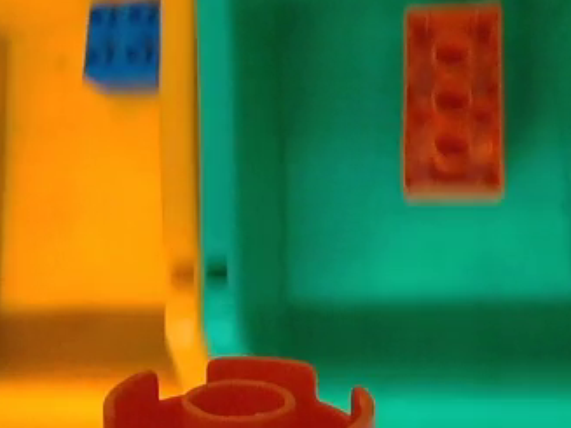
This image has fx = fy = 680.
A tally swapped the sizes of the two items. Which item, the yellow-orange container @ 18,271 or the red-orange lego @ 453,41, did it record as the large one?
the red-orange lego
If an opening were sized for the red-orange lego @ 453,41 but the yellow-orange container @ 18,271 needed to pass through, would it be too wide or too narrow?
too narrow
